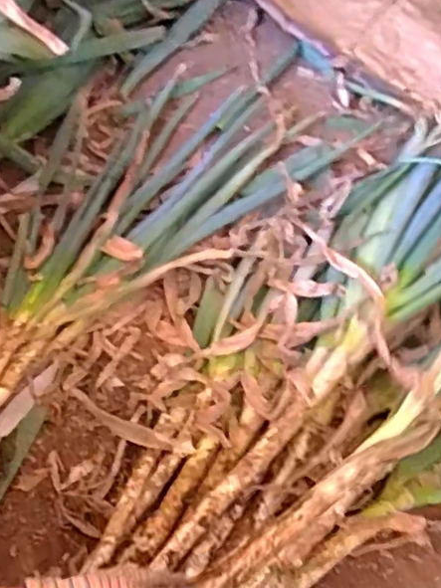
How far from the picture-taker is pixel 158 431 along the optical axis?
0.675 metres

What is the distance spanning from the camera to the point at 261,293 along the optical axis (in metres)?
0.756

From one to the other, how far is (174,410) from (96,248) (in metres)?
0.229

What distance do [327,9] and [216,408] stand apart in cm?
68.2

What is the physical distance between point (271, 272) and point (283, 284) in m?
0.031

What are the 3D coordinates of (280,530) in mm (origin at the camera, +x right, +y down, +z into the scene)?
(51, 201, 505)

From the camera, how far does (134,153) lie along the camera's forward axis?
0.900m

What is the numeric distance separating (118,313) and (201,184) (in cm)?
21.6

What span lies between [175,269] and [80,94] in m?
0.316

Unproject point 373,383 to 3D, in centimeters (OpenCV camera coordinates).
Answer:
(16.8, 10.2, 68.8)

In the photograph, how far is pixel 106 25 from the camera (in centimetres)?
97.8

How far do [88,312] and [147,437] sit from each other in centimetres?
17.5

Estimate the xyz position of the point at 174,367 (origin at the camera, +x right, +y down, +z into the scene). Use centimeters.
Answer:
(-5.3, 8.9, 71.8)

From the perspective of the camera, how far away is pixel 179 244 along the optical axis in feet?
2.656

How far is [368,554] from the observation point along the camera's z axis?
62.5cm

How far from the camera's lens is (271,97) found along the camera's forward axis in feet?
3.120

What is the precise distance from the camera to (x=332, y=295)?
71.3cm

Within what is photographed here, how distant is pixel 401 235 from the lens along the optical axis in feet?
2.458
